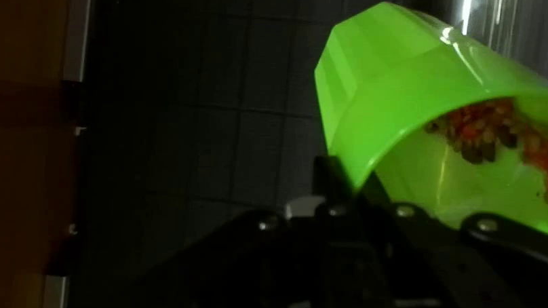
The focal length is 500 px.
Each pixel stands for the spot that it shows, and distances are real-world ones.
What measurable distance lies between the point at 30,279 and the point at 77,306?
11.3 centimetres

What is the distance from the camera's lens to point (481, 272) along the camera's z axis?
0.324 ft

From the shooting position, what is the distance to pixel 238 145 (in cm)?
52.5

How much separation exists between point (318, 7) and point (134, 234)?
12.26 inches

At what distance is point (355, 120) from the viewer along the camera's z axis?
16.4 cm

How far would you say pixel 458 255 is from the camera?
0.342 feet

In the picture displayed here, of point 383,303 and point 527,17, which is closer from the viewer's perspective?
point 383,303

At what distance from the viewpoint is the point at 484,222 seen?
12.5 cm

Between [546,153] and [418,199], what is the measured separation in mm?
49

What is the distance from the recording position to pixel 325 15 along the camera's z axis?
1.659 feet

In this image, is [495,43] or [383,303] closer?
[383,303]

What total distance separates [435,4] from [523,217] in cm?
15.3

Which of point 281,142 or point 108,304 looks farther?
point 281,142

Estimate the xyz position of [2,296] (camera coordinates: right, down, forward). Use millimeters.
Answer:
(-219, 115, 397)

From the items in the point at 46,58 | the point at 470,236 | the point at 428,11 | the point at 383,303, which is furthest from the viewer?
the point at 46,58

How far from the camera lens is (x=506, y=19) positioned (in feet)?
0.860

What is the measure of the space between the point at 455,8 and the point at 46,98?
0.345 meters

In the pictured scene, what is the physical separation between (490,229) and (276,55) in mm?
413

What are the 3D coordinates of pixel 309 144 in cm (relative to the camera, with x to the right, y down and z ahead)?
(3.7, -1.0, 51.8)

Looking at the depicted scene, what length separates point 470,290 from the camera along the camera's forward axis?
93mm

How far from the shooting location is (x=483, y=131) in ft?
0.685

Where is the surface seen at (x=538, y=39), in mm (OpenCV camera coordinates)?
(132, -58, 252)

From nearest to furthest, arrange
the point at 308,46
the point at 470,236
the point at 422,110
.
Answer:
the point at 470,236 → the point at 422,110 → the point at 308,46
